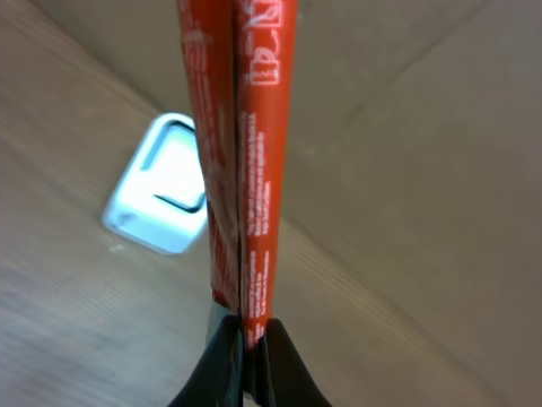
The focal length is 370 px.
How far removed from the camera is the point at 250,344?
0.276 ft

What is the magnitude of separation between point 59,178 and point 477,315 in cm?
51.4

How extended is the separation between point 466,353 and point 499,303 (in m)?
0.127

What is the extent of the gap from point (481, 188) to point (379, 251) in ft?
0.503

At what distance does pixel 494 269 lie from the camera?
1.344 ft

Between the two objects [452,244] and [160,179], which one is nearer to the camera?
[160,179]

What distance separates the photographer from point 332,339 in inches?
18.26

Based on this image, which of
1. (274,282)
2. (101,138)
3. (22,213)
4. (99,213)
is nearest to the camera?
(22,213)

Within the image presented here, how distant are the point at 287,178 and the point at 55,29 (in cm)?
34.3

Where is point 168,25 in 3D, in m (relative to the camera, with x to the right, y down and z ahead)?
(-0.114, -0.199, 0.402)

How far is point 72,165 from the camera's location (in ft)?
1.260

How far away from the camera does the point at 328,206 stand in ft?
1.541

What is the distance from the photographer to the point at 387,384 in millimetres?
479

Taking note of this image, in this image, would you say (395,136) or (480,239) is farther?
(480,239)

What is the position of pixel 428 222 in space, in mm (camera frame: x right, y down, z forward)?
(175, 21, 413)

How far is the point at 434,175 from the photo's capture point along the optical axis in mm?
375

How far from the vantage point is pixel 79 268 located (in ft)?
1.142

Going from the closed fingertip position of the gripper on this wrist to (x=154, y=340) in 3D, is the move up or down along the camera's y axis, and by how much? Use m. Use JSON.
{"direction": "down", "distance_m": 0.101}

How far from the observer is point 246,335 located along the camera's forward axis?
0.275ft

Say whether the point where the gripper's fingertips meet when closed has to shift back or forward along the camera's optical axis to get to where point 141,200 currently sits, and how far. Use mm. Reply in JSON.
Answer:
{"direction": "forward", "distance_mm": 251}

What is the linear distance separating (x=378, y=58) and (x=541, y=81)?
12.4cm

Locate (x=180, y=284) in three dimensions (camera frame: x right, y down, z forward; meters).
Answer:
(-0.099, 0.087, 0.393)

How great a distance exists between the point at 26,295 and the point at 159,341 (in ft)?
0.422

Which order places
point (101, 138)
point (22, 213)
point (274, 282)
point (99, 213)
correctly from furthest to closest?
point (274, 282) > point (101, 138) > point (99, 213) > point (22, 213)

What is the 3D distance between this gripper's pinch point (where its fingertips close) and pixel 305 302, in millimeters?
385

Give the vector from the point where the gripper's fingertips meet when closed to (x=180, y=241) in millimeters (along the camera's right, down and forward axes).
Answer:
(-90, 5, 281)
